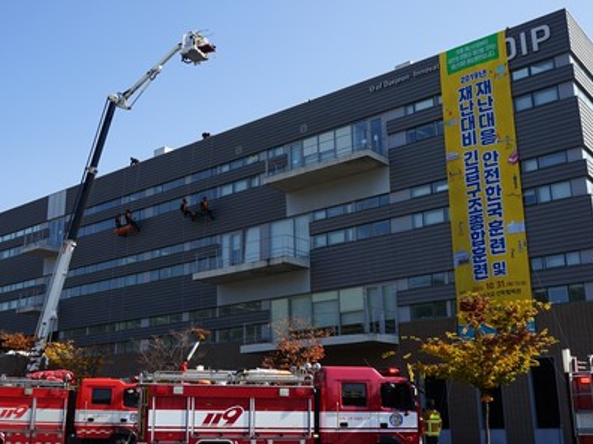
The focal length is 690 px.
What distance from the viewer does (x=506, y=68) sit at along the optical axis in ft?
93.4

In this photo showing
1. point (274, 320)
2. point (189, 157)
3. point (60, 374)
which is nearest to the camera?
point (60, 374)

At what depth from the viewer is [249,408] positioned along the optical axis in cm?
1725

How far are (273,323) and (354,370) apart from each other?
15.2 meters

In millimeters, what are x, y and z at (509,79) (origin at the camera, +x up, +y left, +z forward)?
(5735, -8598, 28342)

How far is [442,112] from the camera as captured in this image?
2987 centimetres

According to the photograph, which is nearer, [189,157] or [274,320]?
[274,320]

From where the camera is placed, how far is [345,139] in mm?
31973

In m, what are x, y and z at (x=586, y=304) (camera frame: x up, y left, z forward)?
(-2.94, -10.31, 24.93)

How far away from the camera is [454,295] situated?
27992mm

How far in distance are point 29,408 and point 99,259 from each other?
2315 centimetres

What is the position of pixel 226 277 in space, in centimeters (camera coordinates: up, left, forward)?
(-284, 357, 3514)

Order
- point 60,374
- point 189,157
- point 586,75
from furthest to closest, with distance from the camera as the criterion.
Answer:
point 189,157
point 586,75
point 60,374

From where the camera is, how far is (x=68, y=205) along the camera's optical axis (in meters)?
46.6

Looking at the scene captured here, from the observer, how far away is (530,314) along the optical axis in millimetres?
19910

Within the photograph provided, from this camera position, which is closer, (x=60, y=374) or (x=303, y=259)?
(x=60, y=374)

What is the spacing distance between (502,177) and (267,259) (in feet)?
37.1

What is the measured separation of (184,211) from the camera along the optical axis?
127 feet

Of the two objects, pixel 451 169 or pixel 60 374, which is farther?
pixel 451 169

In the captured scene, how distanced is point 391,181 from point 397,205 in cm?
122

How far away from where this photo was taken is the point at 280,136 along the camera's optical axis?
118 feet

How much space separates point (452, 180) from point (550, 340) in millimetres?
9980

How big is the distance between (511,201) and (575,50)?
21.3ft
